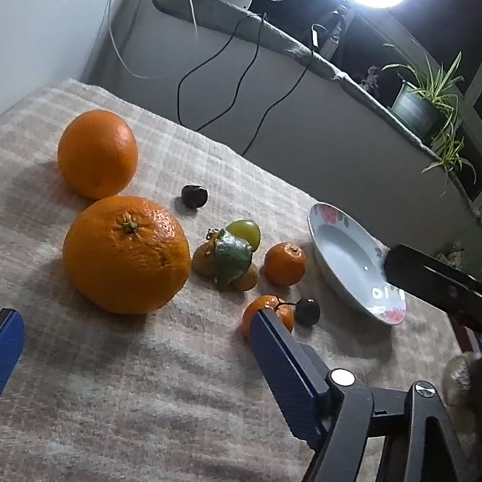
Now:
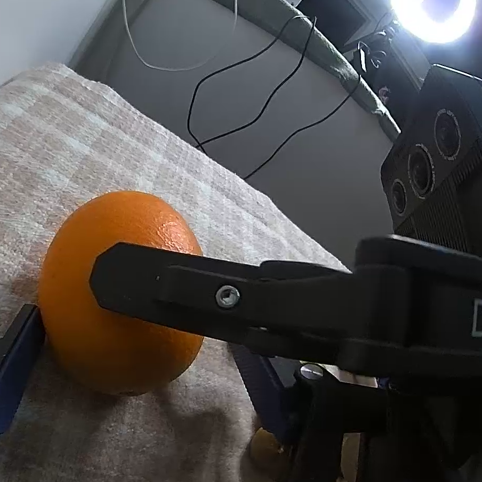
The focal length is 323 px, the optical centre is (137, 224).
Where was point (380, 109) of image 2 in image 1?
[338, 75]
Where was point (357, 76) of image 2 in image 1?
[310, 52]
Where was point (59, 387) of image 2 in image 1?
[65, 198]
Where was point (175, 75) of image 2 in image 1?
[162, 81]
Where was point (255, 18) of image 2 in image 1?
[213, 25]
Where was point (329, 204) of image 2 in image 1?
[318, 168]
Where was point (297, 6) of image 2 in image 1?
[247, 7]
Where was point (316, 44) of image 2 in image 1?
[267, 34]
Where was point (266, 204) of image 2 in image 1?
[224, 148]
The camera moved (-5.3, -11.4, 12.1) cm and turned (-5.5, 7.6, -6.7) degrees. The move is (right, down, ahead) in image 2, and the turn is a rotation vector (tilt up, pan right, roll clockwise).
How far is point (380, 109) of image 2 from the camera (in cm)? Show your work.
Same point in image 1: (338, 75)
Lens distortion: too large to triangulate
Depth: about 44.2 cm
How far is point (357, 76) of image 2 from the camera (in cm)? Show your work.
Same point in image 1: (310, 52)
Lens distortion: too large to triangulate
Depth: about 42.4 cm
